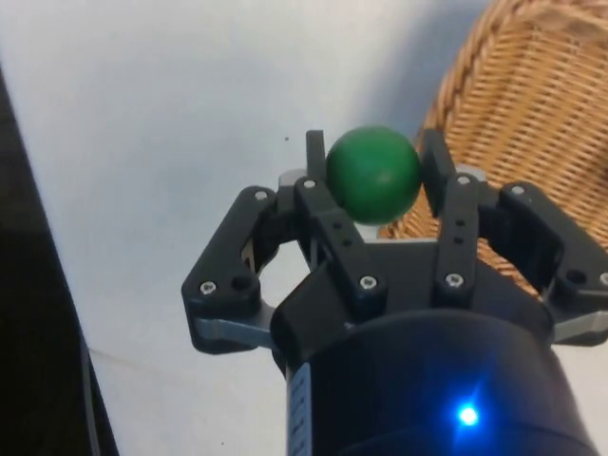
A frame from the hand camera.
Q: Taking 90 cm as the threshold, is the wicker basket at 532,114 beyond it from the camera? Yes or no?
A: no
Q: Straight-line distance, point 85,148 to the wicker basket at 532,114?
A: 30 cm
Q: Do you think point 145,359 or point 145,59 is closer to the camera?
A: point 145,59
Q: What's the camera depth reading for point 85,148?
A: 41 cm
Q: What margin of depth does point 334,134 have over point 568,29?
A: 7 cm
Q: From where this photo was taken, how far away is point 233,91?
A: 37 cm
